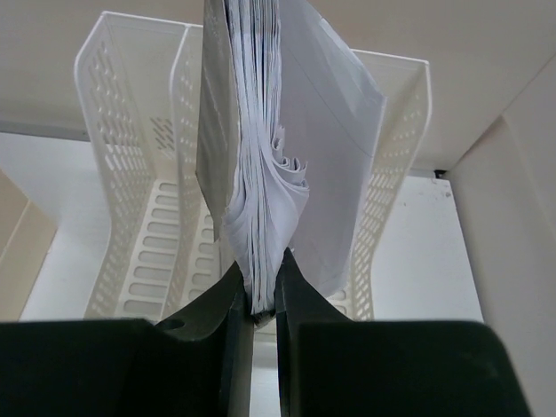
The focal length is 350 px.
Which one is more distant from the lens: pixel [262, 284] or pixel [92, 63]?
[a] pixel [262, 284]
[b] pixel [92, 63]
b
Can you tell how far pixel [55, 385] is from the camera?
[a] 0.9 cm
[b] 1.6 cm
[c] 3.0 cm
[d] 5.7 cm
c
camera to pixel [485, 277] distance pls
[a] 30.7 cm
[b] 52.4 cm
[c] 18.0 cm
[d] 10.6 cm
b
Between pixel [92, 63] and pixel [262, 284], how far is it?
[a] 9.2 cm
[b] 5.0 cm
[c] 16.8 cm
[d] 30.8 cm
d
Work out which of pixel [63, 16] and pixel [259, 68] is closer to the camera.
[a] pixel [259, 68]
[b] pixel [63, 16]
a
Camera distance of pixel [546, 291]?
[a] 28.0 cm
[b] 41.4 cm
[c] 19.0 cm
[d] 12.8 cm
b
